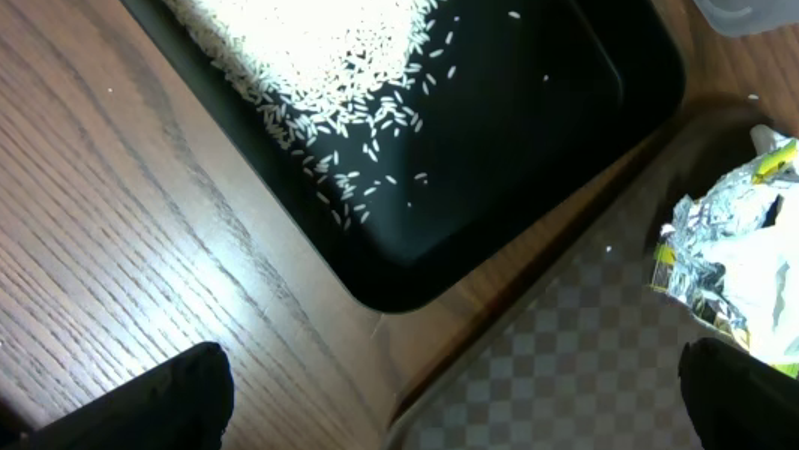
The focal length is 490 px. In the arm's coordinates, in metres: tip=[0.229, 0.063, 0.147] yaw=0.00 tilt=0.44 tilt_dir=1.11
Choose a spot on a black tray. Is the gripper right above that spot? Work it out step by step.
Black tray: pixel (525, 134)
Spot straight below the gripper: (389, 240)
Offset right in the image ≈ 0.070 m
Offset up in the image ≈ 0.055 m
Image right, in the arm's axes = (cos(yaw), sin(yaw)) = (cos(0.00), sin(0.00)) = (1.000, 0.000)
Image up, in the arm's axes = (-sin(yaw), cos(yaw)) = (0.000, 1.000)
Move = offset right × image right + offset up × image up = 0.070 × (1.000, 0.000) + 0.055 × (0.000, 1.000) = (0.070, 0.055) m
Target = tip + move = (0.229, 0.063) + (0.070, 0.055) = (0.299, 0.118) m
Distance to move = √(0.070² + 0.055²) = 0.089 m
Lined up (within 0.02 m)? 0.089 ≥ 0.02, so no
